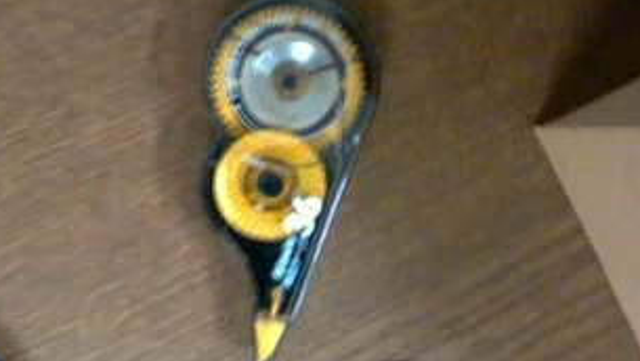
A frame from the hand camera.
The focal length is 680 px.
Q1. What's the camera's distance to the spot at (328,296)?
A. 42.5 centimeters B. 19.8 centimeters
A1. B

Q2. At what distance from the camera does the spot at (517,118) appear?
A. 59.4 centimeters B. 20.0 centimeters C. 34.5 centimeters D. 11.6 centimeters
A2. B

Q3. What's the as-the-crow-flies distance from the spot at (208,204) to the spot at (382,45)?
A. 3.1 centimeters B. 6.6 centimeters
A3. B

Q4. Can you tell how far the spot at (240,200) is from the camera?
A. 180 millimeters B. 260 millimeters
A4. A

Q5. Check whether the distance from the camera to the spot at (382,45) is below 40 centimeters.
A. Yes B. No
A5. A

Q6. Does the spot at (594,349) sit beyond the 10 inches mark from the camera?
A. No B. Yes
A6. A

